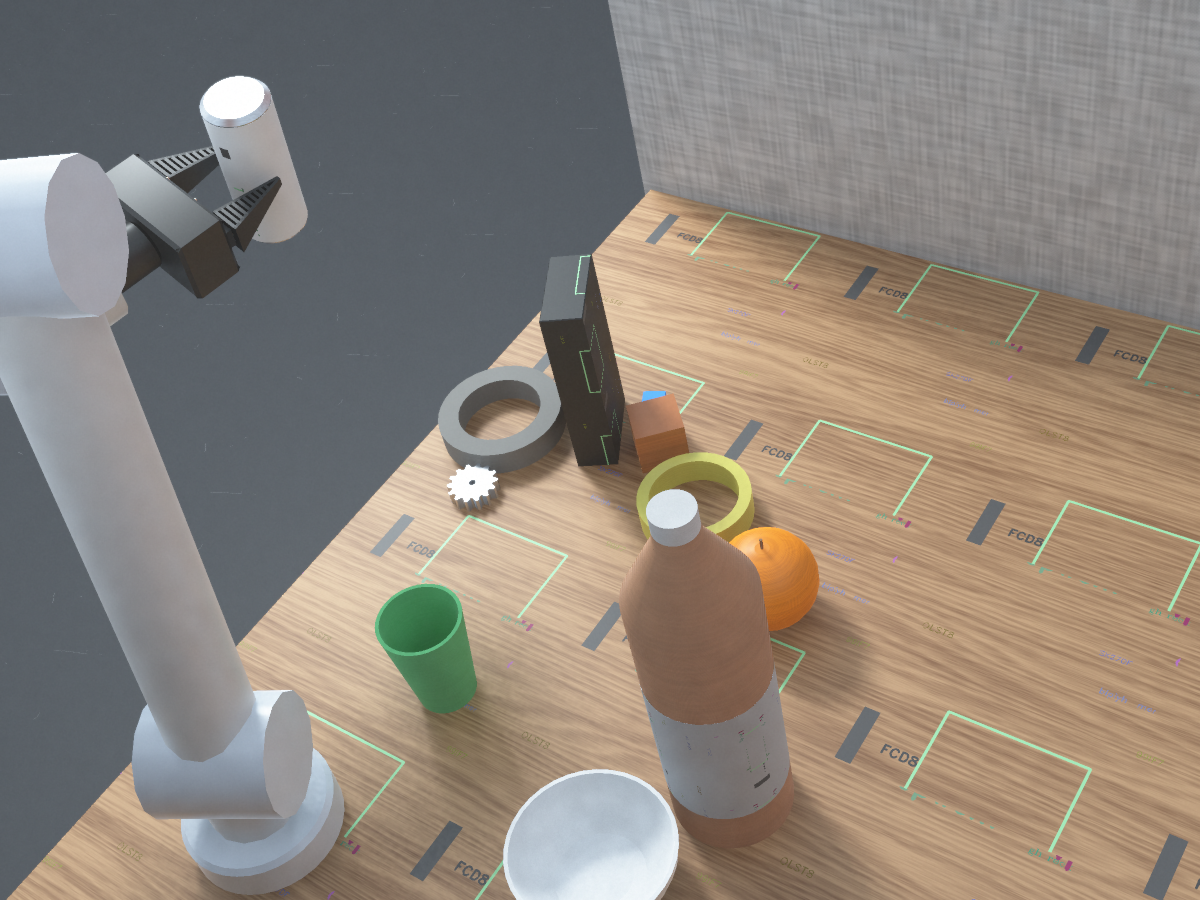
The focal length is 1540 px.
Prompt: Say how far the gear located at x=473, y=487 is from the box located at x=583, y=359.
[A] 0.08 m [B] 0.17 m
Response: B

Prompt: What's the depth to the can located at x=254, y=152?
[A] 0.25 m [B] 1.15 m [C] 0.54 m
Response: B

Prompt: Which is at less depth: the point at x=501, y=171 or the box located at x=583, y=359?
[A] the point at x=501, y=171 [B] the box located at x=583, y=359
Response: B

